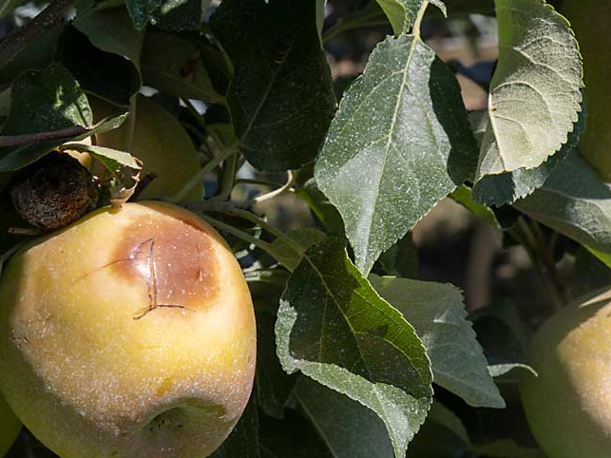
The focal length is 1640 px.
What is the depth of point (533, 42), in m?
0.529
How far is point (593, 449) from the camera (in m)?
0.607
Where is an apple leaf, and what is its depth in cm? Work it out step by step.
Pixel: (394, 145)
Endpoints: (362, 273), (425, 45)
Span in the image = sqrt((425 - 362)**2 + (273 - 45)**2) = 237 px
Physical span ~ 7.2 cm
Distance from the camera = focal length * physical span / span in the image = 1640 * 7.2 / 237 = 49.8 cm
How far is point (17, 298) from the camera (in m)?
0.474
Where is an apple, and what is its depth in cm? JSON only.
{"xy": [125, 340], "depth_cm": 46.1}
